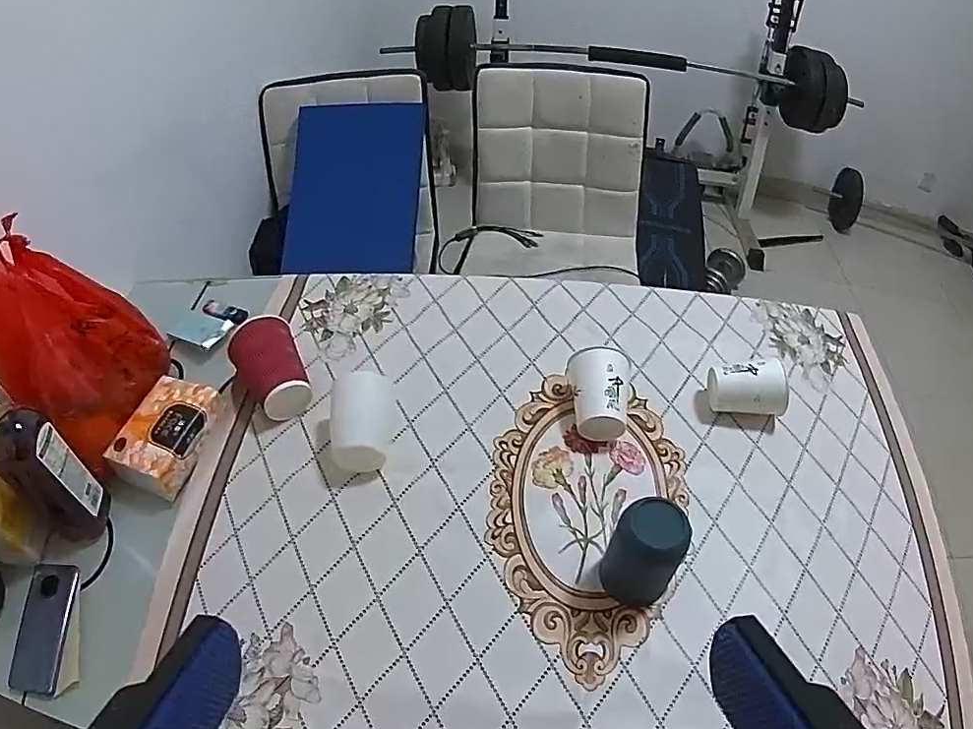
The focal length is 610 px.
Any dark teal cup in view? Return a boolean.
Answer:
true
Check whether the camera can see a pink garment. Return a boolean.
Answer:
false
